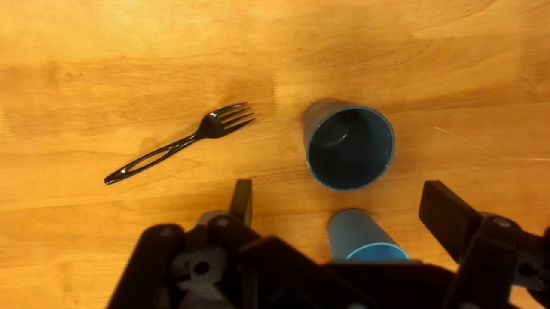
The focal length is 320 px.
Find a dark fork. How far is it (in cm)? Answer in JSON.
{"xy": [215, 128], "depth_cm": 32.8}
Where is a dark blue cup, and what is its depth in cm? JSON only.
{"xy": [348, 131], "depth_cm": 34.5}
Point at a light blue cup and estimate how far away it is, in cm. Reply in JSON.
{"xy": [359, 240], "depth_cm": 31.6}
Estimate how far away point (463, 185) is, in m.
0.391
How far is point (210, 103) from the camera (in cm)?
32.4
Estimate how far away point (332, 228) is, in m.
0.375
